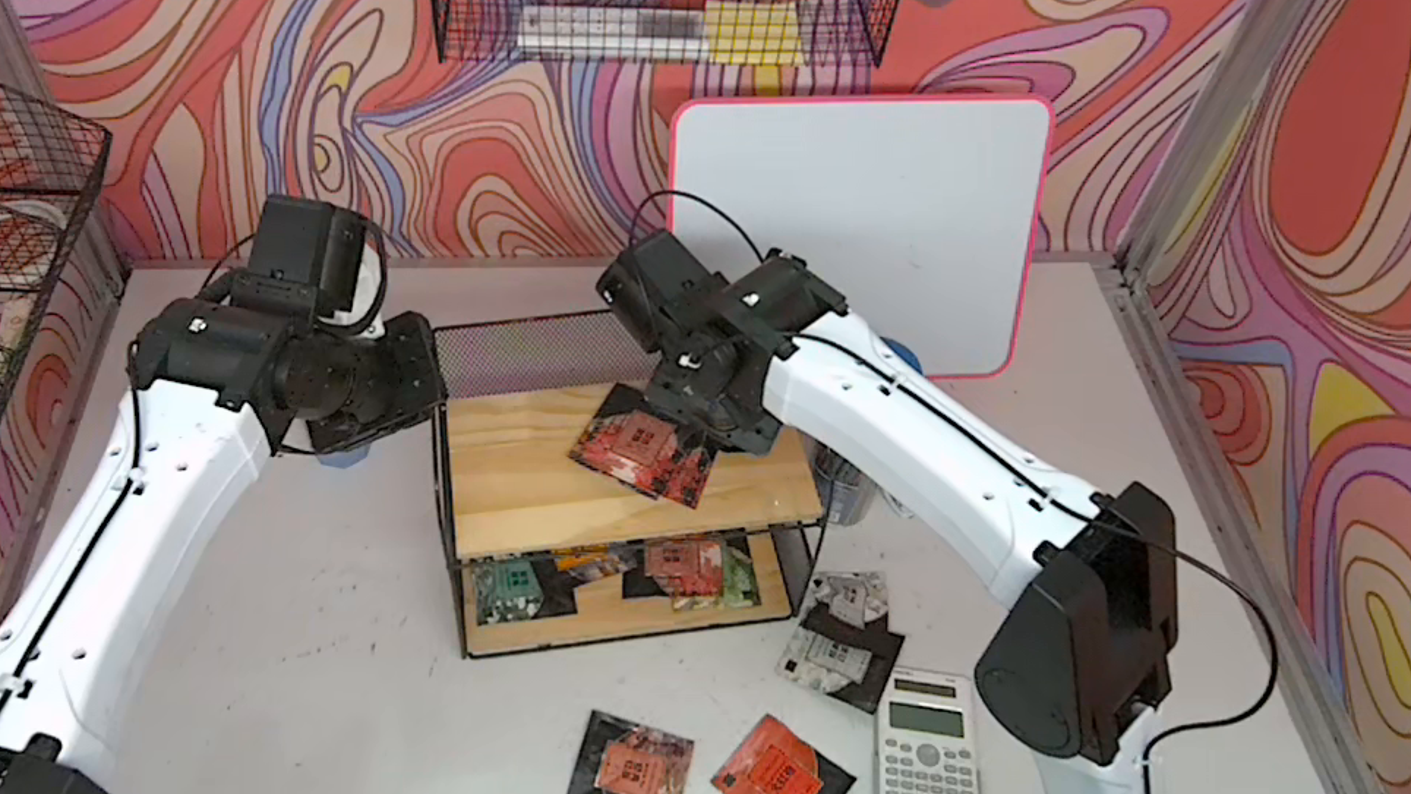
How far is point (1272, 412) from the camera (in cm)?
103.2
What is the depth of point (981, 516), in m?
0.536
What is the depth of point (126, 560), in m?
0.466
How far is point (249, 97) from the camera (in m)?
1.099
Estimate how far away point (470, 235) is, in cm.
123.6
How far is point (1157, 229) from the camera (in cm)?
121.3
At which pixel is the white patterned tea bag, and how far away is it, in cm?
(843, 642), 92.2 cm
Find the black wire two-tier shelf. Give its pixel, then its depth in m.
(549, 544), 0.803 m
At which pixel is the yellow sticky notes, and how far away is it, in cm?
(735, 22), 92.4 cm
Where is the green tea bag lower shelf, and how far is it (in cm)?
(508, 589), 94.6 cm
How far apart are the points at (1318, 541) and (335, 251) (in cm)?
91.8
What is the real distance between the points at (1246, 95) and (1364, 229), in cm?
22.2
